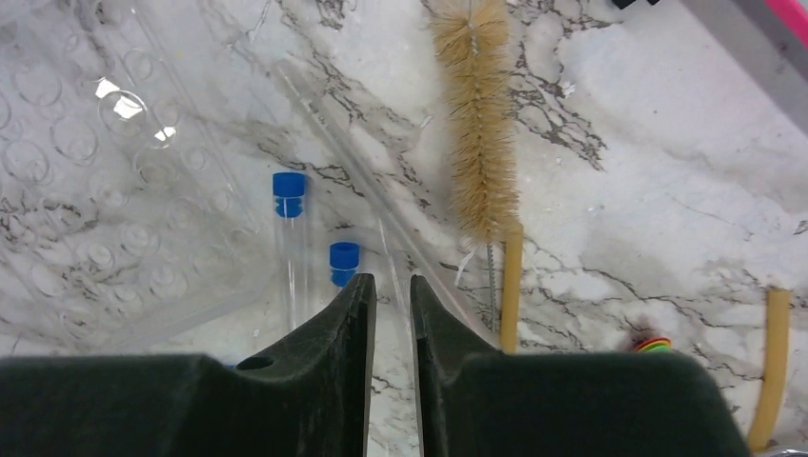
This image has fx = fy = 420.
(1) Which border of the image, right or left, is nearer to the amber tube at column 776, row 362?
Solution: Right.
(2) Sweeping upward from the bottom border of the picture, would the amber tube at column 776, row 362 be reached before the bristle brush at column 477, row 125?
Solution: Yes.
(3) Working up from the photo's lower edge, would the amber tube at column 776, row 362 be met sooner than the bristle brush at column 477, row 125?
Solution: Yes.
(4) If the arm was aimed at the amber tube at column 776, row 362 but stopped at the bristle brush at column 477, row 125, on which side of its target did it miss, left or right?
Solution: Left.
